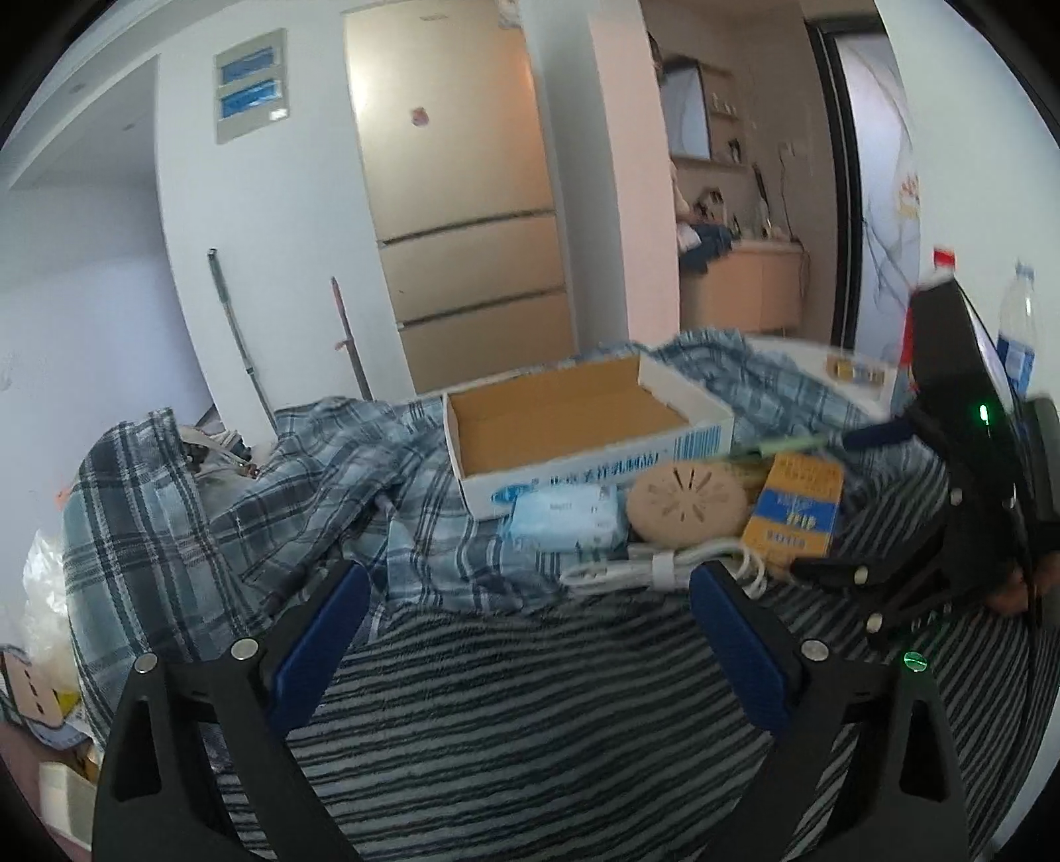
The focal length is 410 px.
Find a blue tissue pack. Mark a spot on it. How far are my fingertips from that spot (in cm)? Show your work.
Where the fingertips would meet: pixel (528, 553), depth ≈ 13.1 cm
Blue tissue pack: pixel (570, 524), depth ≈ 26.4 cm
Ahead = object depth - fingertip depth = 26.4 - 13.1 = 13.3 cm
Right of the fingertips ≈ 2.7 cm
Down from the fingertips ≈ 1.6 cm
Total distance = √(ahead² + right² + down²) = √(13.3² + 2.7² + 1.6²) = 13.7 cm
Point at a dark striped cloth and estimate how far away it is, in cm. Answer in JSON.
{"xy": [530, 697], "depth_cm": 15.2}
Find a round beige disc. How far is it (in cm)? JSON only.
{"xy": [686, 504], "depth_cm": 24.5}
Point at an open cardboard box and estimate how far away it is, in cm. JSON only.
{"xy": [577, 425], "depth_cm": 42.4}
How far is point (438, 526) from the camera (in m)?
0.32
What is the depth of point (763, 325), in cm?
159.7
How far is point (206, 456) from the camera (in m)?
0.35
